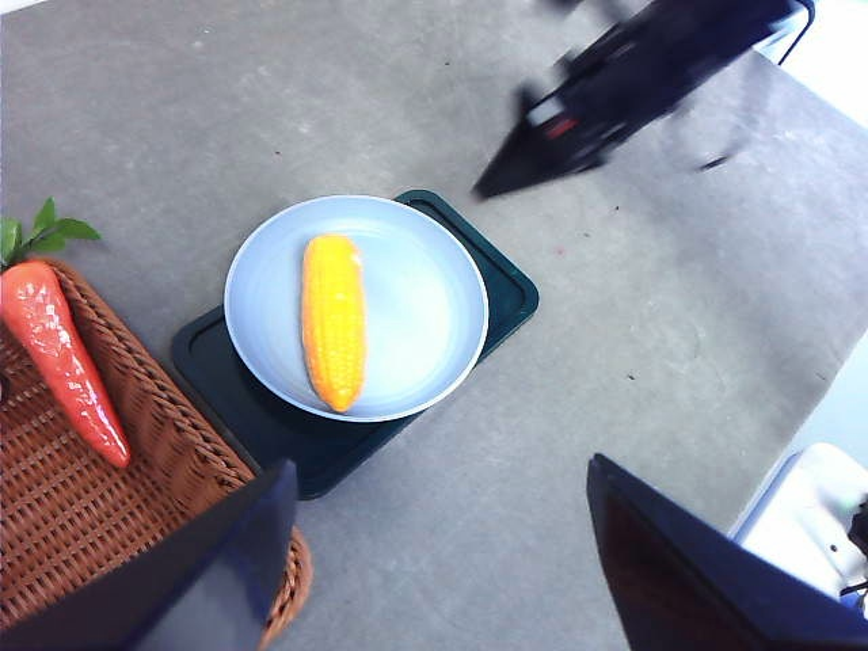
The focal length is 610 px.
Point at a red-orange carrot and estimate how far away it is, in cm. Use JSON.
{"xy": [34, 308], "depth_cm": 37.5}
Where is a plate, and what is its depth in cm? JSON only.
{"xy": [426, 301], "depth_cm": 51.4}
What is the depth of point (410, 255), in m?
0.529
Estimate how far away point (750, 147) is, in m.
0.704
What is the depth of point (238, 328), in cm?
45.2
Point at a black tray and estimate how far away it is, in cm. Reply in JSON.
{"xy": [273, 430], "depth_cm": 43.9}
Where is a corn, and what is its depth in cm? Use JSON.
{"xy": [332, 294], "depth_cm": 45.4}
